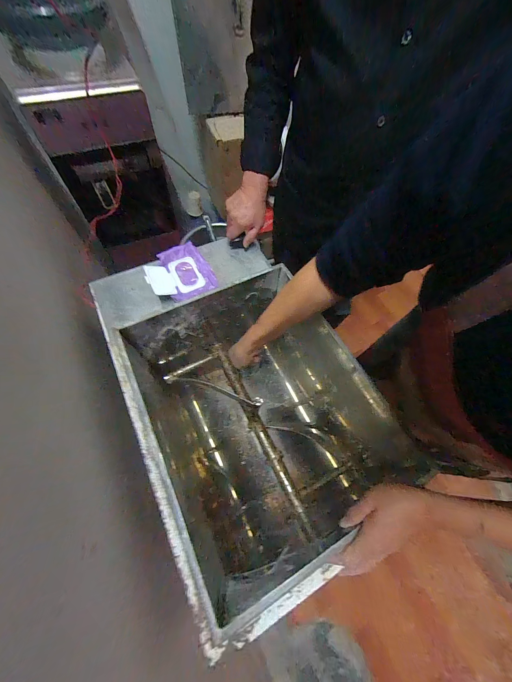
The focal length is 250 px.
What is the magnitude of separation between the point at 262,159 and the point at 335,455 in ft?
2.577

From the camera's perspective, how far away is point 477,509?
0.992ft

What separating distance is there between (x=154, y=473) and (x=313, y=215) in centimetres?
64.1

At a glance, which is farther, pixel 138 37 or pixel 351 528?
pixel 138 37

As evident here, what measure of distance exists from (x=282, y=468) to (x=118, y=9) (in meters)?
1.213

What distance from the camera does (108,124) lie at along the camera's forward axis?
0.669 meters

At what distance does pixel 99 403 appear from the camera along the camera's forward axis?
0.844m

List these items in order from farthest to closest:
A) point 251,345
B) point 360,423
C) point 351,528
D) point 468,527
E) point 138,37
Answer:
1. point 138,37
2. point 360,423
3. point 251,345
4. point 351,528
5. point 468,527

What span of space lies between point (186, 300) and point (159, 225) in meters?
0.773

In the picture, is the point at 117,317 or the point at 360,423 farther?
the point at 360,423

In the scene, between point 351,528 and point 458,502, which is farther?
point 351,528

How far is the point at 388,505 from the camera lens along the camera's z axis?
33.4 cm

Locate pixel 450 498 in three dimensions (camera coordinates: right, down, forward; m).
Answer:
(0.253, 0.205, 0.322)

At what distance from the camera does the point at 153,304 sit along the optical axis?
0.555m

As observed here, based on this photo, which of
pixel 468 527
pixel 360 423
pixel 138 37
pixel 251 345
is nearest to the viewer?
pixel 468 527

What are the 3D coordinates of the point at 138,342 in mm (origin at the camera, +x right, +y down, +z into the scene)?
(-248, 3, 520)

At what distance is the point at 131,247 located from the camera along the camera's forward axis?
3.428ft

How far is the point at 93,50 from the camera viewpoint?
60.0cm

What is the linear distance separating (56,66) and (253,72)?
504mm

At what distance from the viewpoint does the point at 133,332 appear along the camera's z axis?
48.9cm

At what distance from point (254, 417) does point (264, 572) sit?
12.08 inches

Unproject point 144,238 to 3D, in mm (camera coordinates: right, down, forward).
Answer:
(-480, -441, 1068)

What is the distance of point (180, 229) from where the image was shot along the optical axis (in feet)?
3.739
